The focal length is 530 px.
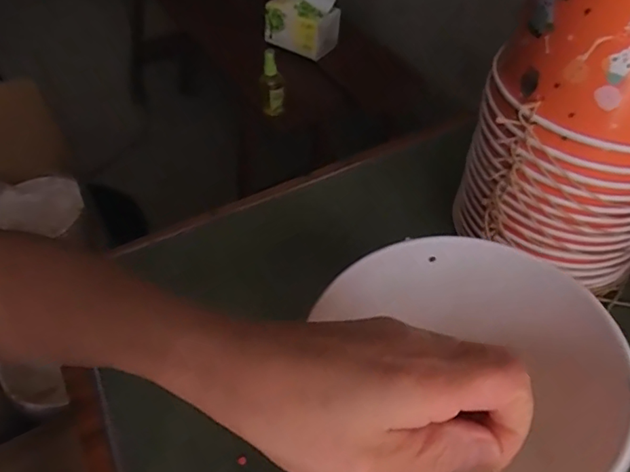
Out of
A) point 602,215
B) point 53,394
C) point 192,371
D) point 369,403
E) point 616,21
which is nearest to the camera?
point 369,403

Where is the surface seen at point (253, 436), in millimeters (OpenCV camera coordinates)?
(-23, 77, 205)

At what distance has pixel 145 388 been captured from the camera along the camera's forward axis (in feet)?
1.244

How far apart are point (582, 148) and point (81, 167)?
150.0 centimetres

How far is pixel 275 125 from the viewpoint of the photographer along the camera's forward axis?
1.016 metres

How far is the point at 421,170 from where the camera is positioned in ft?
2.043

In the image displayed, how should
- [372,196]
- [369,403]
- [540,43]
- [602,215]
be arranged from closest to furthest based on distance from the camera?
[369,403] → [540,43] → [602,215] → [372,196]

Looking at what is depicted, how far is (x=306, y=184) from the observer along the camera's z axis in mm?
557

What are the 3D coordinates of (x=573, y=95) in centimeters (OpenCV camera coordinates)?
(16.7, -9.0, 32.9)

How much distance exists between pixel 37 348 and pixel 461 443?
229mm

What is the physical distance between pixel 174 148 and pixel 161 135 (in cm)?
7.2

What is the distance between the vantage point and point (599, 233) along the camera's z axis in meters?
0.392

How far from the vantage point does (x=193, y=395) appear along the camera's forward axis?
0.221 metres

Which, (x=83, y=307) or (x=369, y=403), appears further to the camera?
(x=83, y=307)

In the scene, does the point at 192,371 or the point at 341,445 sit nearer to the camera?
the point at 341,445

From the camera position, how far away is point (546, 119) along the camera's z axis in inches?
13.77

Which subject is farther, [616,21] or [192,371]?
[616,21]

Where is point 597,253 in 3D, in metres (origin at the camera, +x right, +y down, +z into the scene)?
(0.224, 0.014, 0.410)

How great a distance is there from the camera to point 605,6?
295 mm

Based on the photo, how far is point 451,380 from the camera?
19.7 centimetres

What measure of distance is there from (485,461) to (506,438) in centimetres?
1.3

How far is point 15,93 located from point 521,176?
0.683m

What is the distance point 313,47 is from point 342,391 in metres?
0.972
